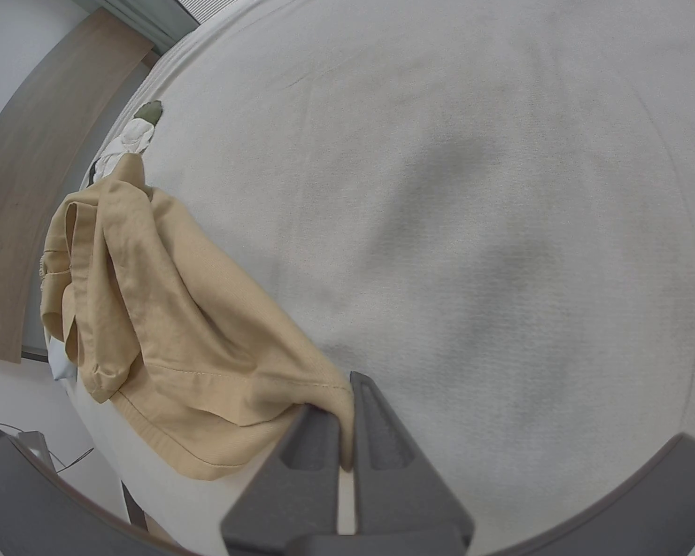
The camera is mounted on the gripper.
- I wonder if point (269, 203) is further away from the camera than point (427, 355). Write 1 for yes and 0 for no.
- 1
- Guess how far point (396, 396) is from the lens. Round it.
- About 0.10 m from the camera.
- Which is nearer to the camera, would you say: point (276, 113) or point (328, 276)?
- Point (328, 276) is the nearer one.
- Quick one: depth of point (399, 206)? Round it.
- Maybe 0.11 m.
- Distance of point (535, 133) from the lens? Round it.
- About 0.09 m.
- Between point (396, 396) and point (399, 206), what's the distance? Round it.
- 0.09 m or so.
